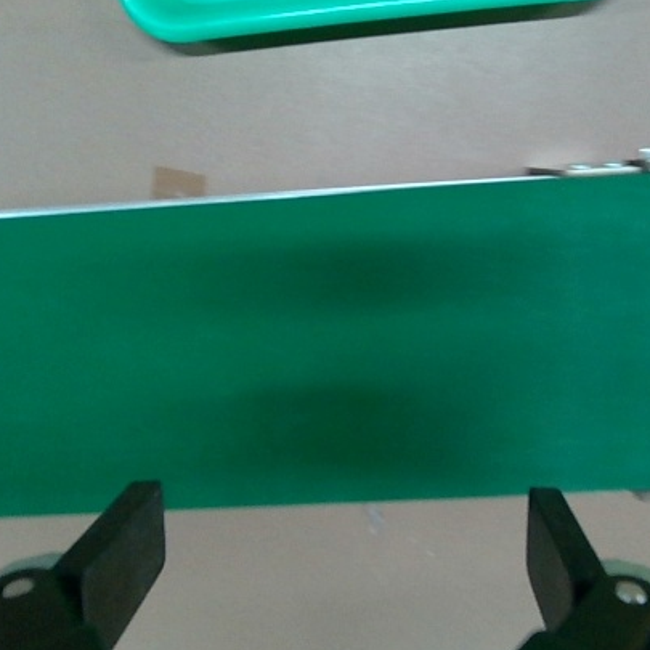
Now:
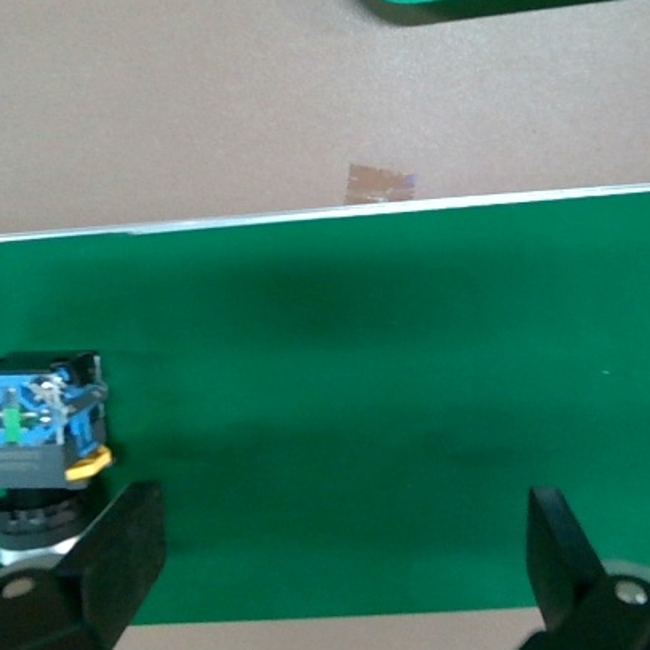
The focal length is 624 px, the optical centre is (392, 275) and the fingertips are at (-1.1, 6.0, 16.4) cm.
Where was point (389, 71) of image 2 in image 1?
[179, 92]
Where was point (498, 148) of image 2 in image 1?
[272, 155]
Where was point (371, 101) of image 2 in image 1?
[167, 116]
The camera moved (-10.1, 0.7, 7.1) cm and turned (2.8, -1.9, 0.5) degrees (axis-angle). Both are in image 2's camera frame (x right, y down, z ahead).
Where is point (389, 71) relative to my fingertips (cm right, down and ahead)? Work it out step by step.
Match in image 1: (179, 92)
Lens distortion: small
Without the rotation = (179, 92) rotated by (-2.8, 1.9, -0.5) degrees = (203, 128)
Disparity in x = 203 - 389 = -186 px
Pixels from centre = 203 - 392 = -189 px
Depth = (focal length * move right - pixels from centre * move ahead) / disparity = (624 * (-10.1) - (-189) * 7.1) / (-186) = (-6302.4 - (-1341.9)) / (-186) = -4960.5 / (-186) = 26.7 cm
Right of the camera = (x - centre x) * depth / focal length = (389 - 392) * 26.7 / 624 = -0.1 cm
Down from the camera = (y - centre y) * depth / focal length = (71 - 275) * 26.7 / 624 = -8.7 cm
Offset = (right, down, depth) - fingertips = (-0.1, -8.7, 26.7) - (-1.1, 6.0, 16.4) = (1.0, -14.7, 10.3) cm
Between the fingers? no
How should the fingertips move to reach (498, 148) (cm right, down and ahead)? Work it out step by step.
Match in image 1: (272, 155)
Lens distortion: small
Without the rotation = (272, 155) rotated by (-2.8, 1.9, -0.5) degrees = (293, 188)
Disparity in x = 293 - 498 = -205 px
Pixels from centre = 293 - 392 = -99 px
Depth = (focal length * move right - pixels from centre * move ahead) / disparity = (624 * (-10.1) - (-99) * 7.1) / (-205) = (-6302.4 - (-702.9)) / (-205) = -5599.5 / (-205) = 27.3 cm
Right of the camera = (x - centre x) * depth / focal length = (498 - 392) * 27.3 / 624 = 4.6 cm
Down from the camera = (y - centre y) * depth / focal length = (148 - 275) * 27.3 / 624 = -5.6 cm
Offset = (right, down, depth) - fingertips = (4.6, -5.6, 27.3) - (-1.1, 6.0, 16.4) = (5.7, -11.6, 10.9) cm
Between the fingers? no
